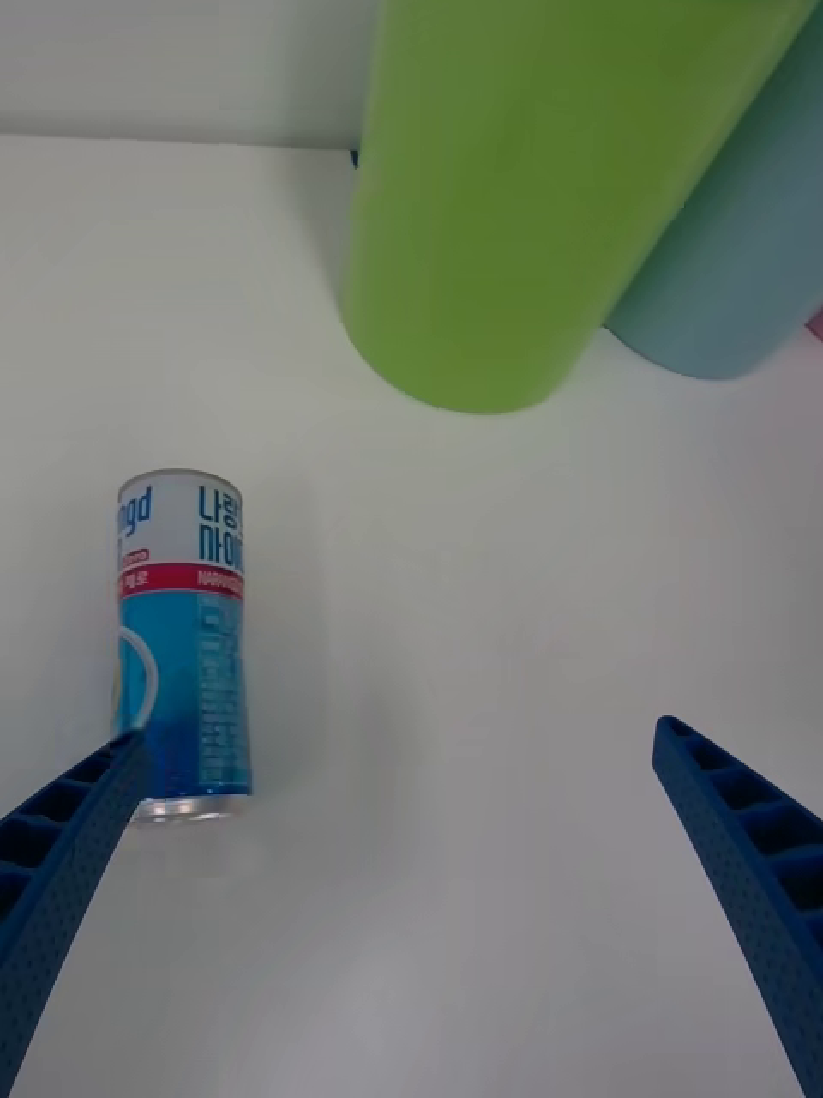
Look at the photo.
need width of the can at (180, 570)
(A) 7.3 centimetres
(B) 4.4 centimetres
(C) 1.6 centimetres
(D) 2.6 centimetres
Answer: (B) 4.4 centimetres
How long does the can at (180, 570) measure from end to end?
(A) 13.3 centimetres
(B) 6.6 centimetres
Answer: (A) 13.3 centimetres
